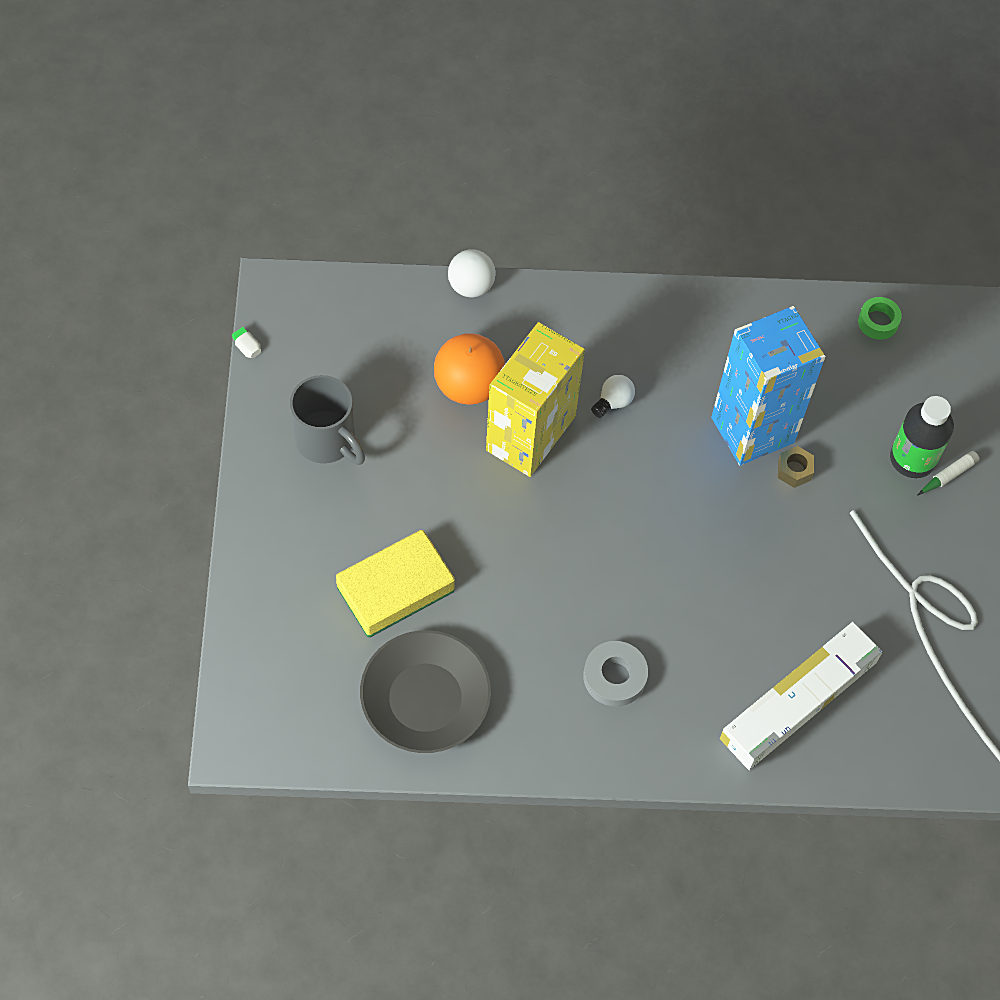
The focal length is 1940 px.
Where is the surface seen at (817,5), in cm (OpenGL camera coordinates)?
(61.6, 96.0, -377.0)

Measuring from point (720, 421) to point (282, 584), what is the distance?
0.54 m

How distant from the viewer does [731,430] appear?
2224 millimetres

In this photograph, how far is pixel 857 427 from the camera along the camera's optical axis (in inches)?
89.47

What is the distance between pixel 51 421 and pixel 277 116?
74.1 centimetres

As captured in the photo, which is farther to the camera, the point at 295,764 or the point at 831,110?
the point at 831,110

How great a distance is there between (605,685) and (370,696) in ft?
0.83

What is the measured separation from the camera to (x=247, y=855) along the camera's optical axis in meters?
2.99

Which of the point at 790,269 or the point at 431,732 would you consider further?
the point at 790,269

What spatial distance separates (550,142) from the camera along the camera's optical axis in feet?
11.82

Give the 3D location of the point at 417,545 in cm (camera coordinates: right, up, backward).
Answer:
(-9.1, -5.0, -214.9)

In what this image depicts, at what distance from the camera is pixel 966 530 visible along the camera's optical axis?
2217 millimetres

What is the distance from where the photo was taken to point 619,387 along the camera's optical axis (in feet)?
7.36

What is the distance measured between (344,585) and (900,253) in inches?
68.64

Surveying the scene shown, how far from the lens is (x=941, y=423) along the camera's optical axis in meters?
2.15

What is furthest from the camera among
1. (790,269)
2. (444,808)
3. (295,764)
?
(790,269)

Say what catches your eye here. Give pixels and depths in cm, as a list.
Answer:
- plug [246,343]: 227.7 cm
- box [534,398]: 209.8 cm

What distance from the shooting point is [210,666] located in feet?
6.94
